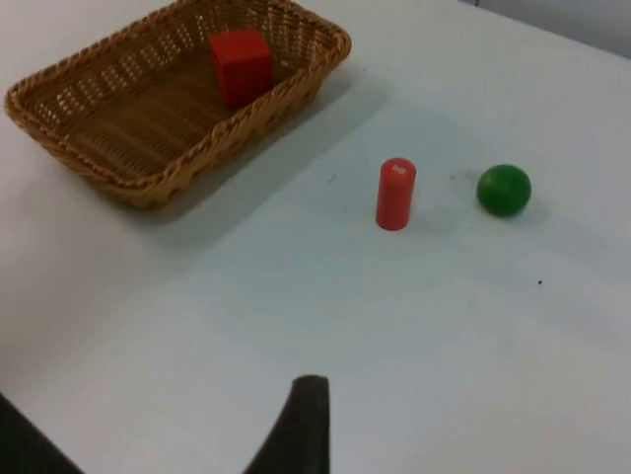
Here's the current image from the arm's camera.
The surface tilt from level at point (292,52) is 75 degrees.
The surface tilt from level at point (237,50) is 1 degree.
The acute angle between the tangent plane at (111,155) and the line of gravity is 88 degrees.
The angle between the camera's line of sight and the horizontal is 49 degrees.
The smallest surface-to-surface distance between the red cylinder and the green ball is 62 millimeters.
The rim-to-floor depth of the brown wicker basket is 52 millimeters.
